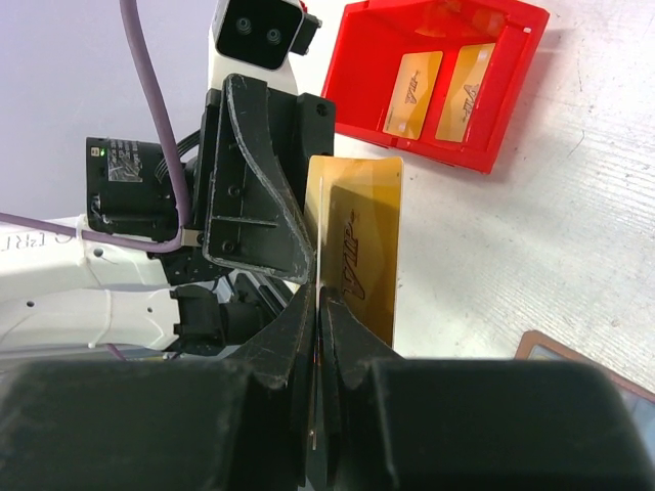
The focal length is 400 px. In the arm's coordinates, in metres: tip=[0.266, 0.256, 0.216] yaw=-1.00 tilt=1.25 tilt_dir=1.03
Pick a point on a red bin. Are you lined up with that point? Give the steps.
Red bin: at (358, 92)
Spot straight below the gripper: (567, 299)
Gap right in the image ≈ -0.163 m
Gap up in the image ≈ 0.211 m
Image right, in the arm's axes = (cos(yaw), sin(yaw)) = (cos(-1.00), sin(-1.00)) = (0.540, -0.841)
Image up, in the arm's axes = (-sin(yaw), cos(yaw)) = (0.841, 0.540)
Move = gap right * image right + gap up * image up = -0.163 * (0.540, -0.841) + 0.211 * (0.841, 0.540) = (0.089, 0.251) m
Target = tip + move = (0.266, 0.256) + (0.089, 0.251) = (0.355, 0.507) m
Distance to move = sqrt(0.089^2 + 0.251^2) = 0.266 m
Lined up (within 0.02 m)? 0.266 >= 0.02, so no
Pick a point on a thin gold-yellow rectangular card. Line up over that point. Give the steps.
Thin gold-yellow rectangular card: at (365, 251)
Spot straight below the gripper: (567, 299)
Gap right in the image ≈ 0.024 m (measured in the arm's xy plane; from this camera angle, the point appears left of the landing spot)
Gap up in the image ≈ 0.013 m
Image right, in the arm's axes = (cos(yaw), sin(yaw)) = (cos(-1.00), sin(-1.00)) = (0.540, -0.841)
Image up, in the arm's axes = (-sin(yaw), cos(yaw)) = (0.841, 0.540)
Move = gap right * image right + gap up * image up = 0.024 * (0.540, -0.841) + 0.013 * (0.841, 0.540) = (0.024, -0.013) m
Target = tip + move = (0.266, 0.256) + (0.024, -0.013) = (0.290, 0.243) m
Distance to move = sqrt(0.024^2 + (-0.013)^2) = 0.027 m
Lined up before the move (within 0.02 m)? 0.027 >= 0.02, so no
